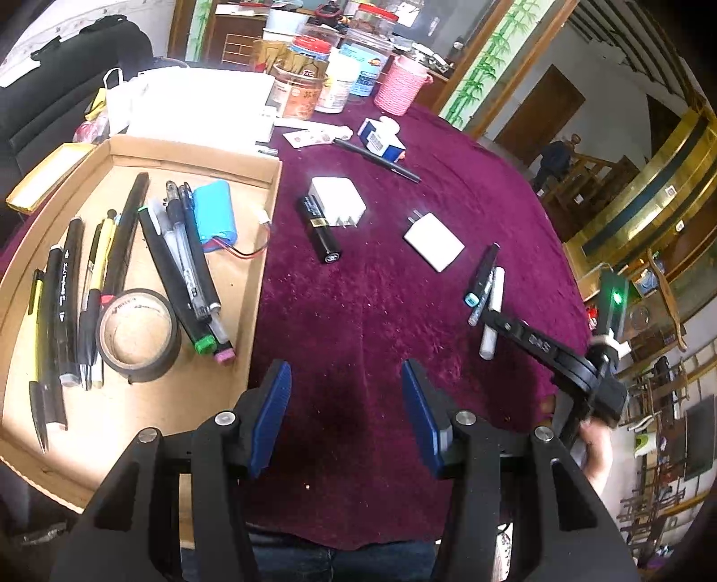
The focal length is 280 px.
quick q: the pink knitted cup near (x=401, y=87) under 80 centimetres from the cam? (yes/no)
Yes
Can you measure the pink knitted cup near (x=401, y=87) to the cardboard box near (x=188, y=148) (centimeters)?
46.5 centimetres or so.
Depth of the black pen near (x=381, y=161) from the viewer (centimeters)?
The black pen near (x=381, y=161) sits about 35.6 centimetres away.
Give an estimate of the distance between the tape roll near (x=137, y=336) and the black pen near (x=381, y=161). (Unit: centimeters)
Approximately 35.5 centimetres.
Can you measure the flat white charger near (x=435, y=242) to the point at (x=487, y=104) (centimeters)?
Approximately 132.8 centimetres.
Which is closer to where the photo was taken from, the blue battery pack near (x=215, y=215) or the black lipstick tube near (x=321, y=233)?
The blue battery pack, it seems.
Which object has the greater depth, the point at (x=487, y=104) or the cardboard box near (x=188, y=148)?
The point at (x=487, y=104) is further away.
